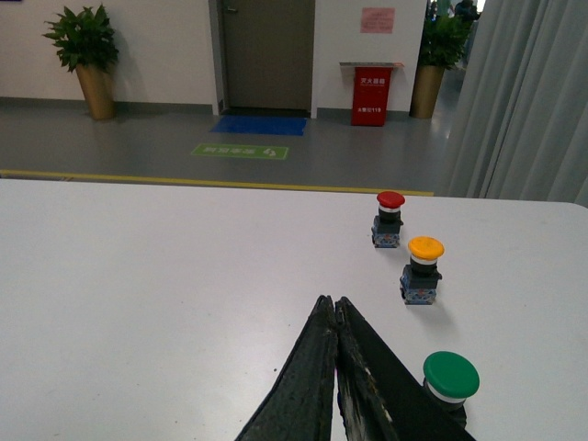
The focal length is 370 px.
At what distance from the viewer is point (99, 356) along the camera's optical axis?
0.355m

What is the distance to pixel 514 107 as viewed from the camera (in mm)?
1193

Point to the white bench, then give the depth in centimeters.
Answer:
(139, 277), 45.9 centimeters

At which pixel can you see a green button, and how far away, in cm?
(449, 380), 24.7 cm

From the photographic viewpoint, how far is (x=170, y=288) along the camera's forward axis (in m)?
0.442

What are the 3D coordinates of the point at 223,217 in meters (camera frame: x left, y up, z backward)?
(0.114, 0.012, -0.589)

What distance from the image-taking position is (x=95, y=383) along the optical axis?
0.329 meters

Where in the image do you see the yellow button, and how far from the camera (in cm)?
[423,268], 39.2 cm

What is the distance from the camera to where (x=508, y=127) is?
1223 mm

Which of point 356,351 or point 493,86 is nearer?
point 356,351

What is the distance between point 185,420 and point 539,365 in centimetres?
33.4

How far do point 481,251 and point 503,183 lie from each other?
2.949 ft

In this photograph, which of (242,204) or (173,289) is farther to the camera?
(242,204)

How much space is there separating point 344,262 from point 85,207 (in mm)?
443

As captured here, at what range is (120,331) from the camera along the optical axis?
0.382m

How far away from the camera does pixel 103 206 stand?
0.616m

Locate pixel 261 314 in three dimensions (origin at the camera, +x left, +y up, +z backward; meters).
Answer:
(0.037, -0.099, -0.405)

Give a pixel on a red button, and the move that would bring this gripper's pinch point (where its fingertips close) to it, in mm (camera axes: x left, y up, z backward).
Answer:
(388,220), offset (-119, 29, -398)

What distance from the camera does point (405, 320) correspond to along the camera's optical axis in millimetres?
401

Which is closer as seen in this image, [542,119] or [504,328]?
[504,328]
